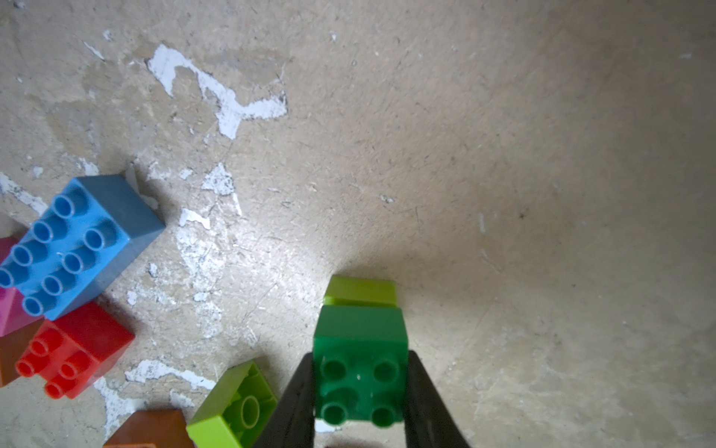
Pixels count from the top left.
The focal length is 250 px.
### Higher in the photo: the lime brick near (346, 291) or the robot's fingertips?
the lime brick near (346, 291)

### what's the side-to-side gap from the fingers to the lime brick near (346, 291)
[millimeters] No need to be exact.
5 left

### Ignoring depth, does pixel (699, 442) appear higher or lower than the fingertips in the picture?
lower

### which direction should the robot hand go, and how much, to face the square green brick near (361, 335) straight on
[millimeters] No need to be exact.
1 right, 19 up

